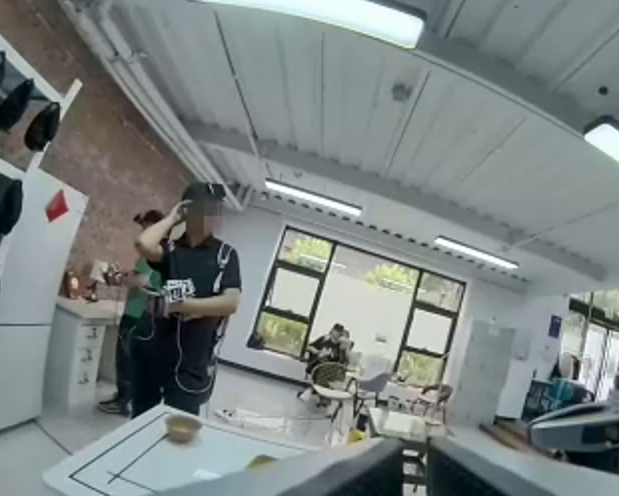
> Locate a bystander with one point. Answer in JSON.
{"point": [190, 311]}
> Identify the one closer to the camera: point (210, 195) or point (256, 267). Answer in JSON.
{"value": "point (210, 195)"}
